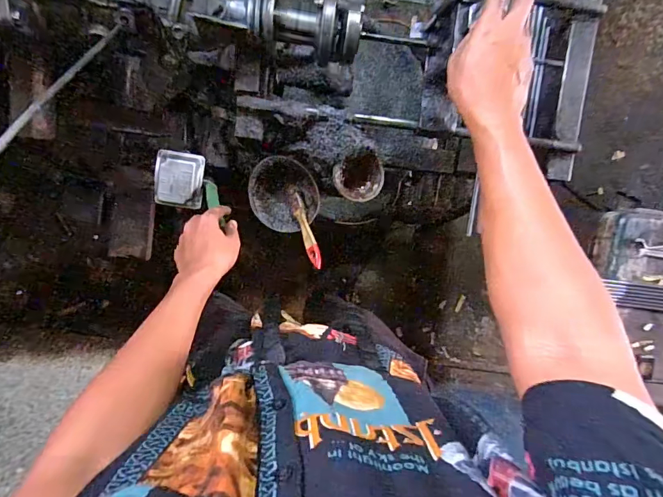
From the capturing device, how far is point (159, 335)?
441 millimetres

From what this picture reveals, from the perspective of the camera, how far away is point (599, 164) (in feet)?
4.96

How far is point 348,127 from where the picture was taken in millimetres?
627

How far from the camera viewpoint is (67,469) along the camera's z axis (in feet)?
1.05

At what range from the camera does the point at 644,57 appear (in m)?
1.49

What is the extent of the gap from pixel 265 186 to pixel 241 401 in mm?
451

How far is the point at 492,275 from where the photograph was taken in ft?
1.18

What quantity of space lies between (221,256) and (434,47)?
41.6 cm

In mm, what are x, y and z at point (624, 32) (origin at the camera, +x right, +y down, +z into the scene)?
(970, -715, 1399)

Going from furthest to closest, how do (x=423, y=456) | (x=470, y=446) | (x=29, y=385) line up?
(x=29, y=385), (x=470, y=446), (x=423, y=456)

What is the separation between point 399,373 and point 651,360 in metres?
0.94

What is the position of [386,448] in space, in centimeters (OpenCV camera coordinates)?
(3.8, 13.9, 29.4)

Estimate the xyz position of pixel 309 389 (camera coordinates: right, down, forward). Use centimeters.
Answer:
(-1.9, 12.0, 35.8)

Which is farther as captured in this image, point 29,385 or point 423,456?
point 29,385

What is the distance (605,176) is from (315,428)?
1576mm

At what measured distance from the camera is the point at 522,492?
10.32 inches

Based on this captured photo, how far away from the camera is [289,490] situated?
0.835 ft

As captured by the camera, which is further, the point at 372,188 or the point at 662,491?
the point at 372,188

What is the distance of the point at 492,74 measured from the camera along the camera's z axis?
41.0 centimetres

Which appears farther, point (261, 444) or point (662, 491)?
point (261, 444)

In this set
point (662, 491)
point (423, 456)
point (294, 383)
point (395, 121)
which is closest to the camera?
point (662, 491)

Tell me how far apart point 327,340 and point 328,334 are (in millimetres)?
16

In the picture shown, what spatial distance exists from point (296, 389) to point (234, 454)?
0.10 meters
